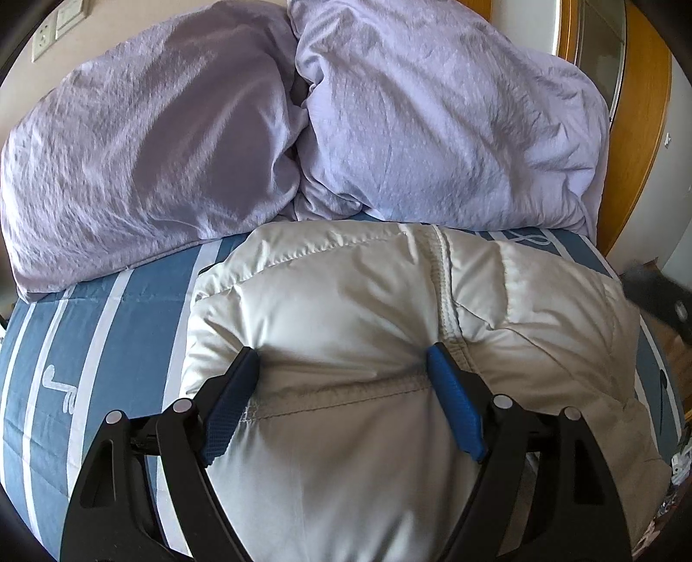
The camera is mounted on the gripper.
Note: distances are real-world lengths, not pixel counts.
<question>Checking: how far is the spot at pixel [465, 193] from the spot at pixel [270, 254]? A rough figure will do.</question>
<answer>Estimated: 26cm.</answer>
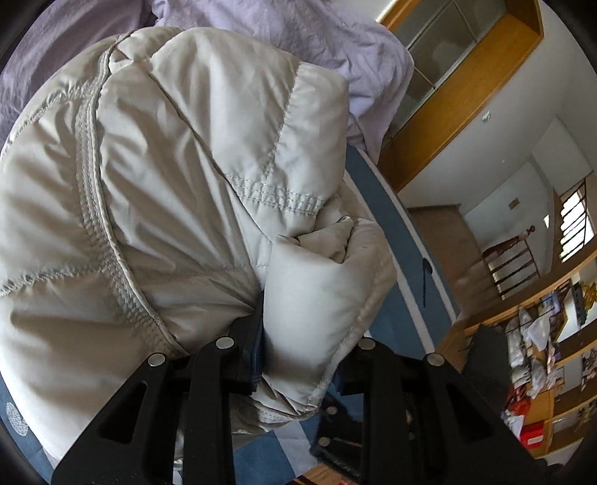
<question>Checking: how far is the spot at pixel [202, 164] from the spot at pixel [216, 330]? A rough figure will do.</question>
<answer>Estimated: 7cm.</answer>
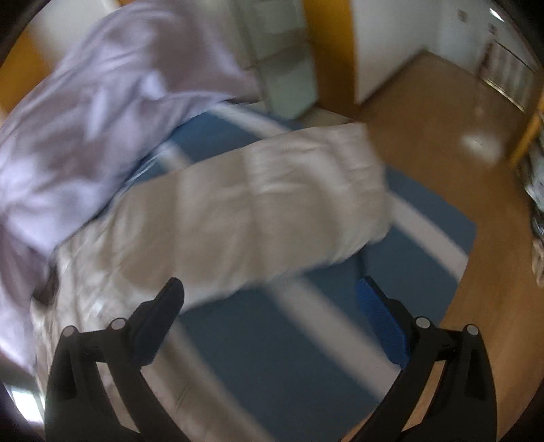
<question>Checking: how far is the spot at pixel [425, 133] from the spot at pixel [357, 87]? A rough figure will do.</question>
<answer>Estimated: 56cm.</answer>
